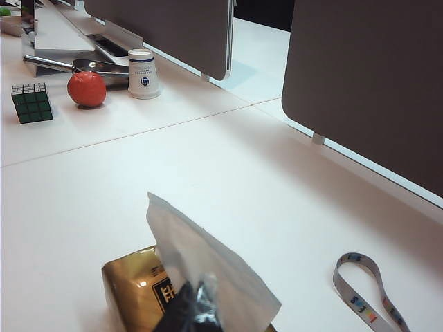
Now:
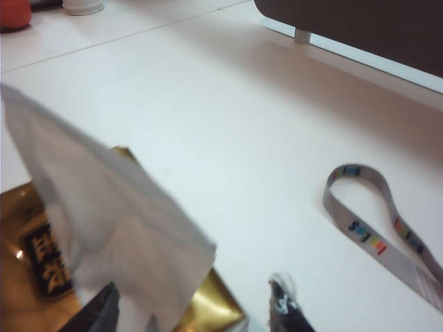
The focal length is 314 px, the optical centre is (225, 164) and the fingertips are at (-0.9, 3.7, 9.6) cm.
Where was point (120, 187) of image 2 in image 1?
[222, 263]
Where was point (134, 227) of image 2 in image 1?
[228, 288]
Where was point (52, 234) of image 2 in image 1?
[173, 286]
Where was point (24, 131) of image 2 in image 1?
[162, 222]
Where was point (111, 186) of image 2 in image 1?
[216, 261]
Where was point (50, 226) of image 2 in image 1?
[171, 281]
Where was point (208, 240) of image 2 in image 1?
[274, 299]
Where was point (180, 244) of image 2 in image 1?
[257, 301]
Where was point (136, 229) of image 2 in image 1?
[229, 289]
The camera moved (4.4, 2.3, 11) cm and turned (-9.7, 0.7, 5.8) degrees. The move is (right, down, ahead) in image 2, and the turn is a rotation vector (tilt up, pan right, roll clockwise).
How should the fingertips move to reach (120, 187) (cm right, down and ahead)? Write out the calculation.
Same point in image 1: (222, 263)
Lens distortion: small
With the camera's turn undone = (222, 263) rotated by (9.7, -0.7, -5.8) degrees = (225, 207)
Shift in x = 225 - 120 = 105 px
Pixels from centre = 225 - 225 = 0 px
Depth = (focal length · move right - pixels from centre · move ahead) / shift = (314 · 4.4 - 0 · 11) / 105 = (1381.6 - 0) / 105 = 1381.6 / 105 = 13.2 cm
Right of the camera = (x - centre x) · depth / focal length = (120 - 225) · 13.2 / 314 = -4.4 cm
Down from the camera = (y - centre y) · depth / focal length = (187 - 164) · 13.2 / 314 = 1.0 cm
Offset = (right, down, depth) - fingertips = (-4.4, 1.0, 13.2) - (-0.9, 3.7, 9.6) = (-3.5, -2.7, 3.6) cm
Would closing now pinch that exact spot? no
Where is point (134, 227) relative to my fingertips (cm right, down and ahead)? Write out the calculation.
Same point in image 1: (228, 288)
Lens distortion: small
With the camera's turn undone = (228, 288) rotated by (9.7, -0.7, -5.8) degrees = (233, 229)
Shift in x = 233 - 134 = 99 px
Pixels from centre = 233 - 225 = 8 px
Depth = (focal length · move right - pixels from centre · move ahead) / shift = (314 · 4.4 - 8 · 11) / 99 = (1381.6 - 88) / 99 = 1293.6 / 99 = 13.1 cm
Right of the camera = (x - centre x) · depth / focal length = (134 - 225) · 13.1 / 314 = -3.8 cm
Down from the camera = (y - centre y) · depth / focal length = (227 - 164) · 13.1 / 314 = 2.6 cm
Offset = (right, down, depth) - fingertips = (-3.8, 2.6, 13.1) - (-0.9, 3.7, 9.6) = (-2.9, -1.1, 3.5) cm
Would closing now pinch that exact spot? no
